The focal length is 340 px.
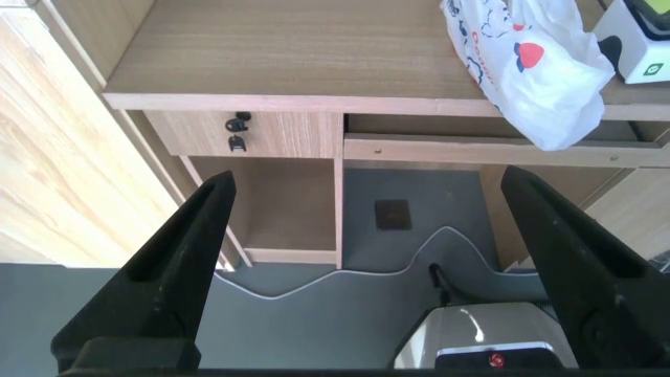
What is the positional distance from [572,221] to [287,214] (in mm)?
931

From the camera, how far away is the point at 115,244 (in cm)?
86.7

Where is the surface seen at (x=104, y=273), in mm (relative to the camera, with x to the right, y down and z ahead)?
(-708, 236, 1075)

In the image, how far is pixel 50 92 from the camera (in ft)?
1.510

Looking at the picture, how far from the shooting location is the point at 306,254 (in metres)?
0.968

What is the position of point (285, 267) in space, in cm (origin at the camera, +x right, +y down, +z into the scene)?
(-14.2, 21.2, 105.2)

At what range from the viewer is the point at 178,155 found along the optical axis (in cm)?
57.2

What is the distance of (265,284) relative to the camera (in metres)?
1.026

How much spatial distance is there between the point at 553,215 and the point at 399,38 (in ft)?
1.564

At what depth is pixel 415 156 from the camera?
560 millimetres

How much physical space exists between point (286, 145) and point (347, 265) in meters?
0.594

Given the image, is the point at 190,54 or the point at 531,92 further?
the point at 190,54

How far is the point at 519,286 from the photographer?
1.010 meters

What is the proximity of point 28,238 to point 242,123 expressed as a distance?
2.505 ft

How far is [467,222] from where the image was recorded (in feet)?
3.679

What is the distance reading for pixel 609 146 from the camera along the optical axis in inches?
20.76

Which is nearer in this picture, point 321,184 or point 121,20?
point 121,20

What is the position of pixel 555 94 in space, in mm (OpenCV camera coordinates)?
(228, -105, 348)

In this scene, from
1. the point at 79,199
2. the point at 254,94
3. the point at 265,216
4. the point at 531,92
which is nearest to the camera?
the point at 531,92

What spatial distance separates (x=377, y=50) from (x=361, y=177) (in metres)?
0.735

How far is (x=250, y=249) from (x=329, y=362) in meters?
0.365

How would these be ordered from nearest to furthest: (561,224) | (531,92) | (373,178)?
(561,224)
(531,92)
(373,178)

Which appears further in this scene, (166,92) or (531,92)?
(166,92)
